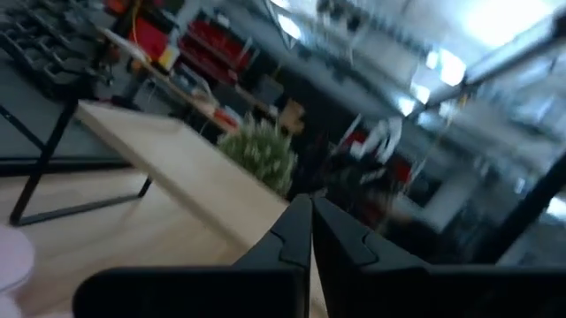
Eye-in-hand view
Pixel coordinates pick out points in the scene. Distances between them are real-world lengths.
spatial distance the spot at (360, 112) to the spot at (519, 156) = 2.2 m
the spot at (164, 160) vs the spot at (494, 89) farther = The spot at (494, 89)
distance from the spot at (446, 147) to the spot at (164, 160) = 4.5 m
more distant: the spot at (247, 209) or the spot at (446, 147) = The spot at (446, 147)
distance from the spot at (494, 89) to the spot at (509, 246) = 3.7 m
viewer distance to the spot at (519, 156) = 3.8 m
